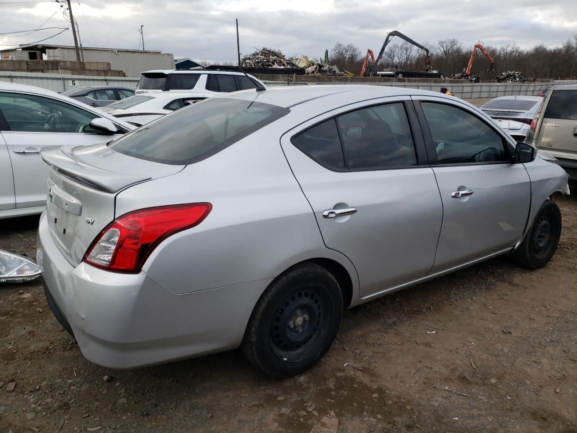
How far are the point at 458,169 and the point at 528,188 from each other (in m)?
0.94

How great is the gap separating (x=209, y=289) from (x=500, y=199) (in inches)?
98.6

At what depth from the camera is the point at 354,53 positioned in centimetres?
7450

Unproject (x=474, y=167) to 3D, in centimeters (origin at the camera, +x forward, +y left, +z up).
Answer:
(347, -139, 37)

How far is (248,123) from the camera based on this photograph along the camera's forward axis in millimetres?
2668

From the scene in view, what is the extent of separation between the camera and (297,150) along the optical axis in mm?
2584

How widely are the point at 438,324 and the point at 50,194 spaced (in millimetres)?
2757

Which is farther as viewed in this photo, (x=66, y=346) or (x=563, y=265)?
(x=563, y=265)

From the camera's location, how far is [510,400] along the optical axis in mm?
2611

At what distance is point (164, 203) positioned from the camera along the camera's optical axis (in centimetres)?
211

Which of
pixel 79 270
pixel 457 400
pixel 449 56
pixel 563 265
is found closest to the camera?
pixel 79 270

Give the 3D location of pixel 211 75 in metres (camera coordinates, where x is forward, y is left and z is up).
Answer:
(10.70, 1.77, 3.24)

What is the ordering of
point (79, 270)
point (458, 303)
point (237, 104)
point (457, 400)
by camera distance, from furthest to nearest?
point (458, 303) > point (237, 104) > point (457, 400) > point (79, 270)

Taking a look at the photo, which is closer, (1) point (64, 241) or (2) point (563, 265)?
(1) point (64, 241)

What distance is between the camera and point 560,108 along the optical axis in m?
7.16

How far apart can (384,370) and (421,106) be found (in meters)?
1.80

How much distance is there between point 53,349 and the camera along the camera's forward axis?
116 inches

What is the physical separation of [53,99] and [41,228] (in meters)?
2.81

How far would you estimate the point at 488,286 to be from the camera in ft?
13.5

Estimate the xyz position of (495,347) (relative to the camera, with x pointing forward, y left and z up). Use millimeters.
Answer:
(3133, -1393, -885)

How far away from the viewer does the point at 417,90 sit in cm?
335

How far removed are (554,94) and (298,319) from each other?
6.72 meters

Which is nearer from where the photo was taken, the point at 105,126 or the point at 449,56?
the point at 105,126
